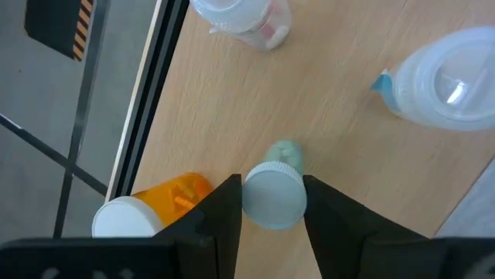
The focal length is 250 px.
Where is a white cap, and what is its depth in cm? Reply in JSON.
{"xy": [272, 197], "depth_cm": 9.7}
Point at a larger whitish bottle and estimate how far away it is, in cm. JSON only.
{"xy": [448, 77], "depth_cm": 7.8}
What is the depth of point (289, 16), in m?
0.15
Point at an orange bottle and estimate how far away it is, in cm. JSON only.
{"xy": [158, 203], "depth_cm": 13.5}
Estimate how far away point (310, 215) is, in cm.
9.3
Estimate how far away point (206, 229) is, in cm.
6.1
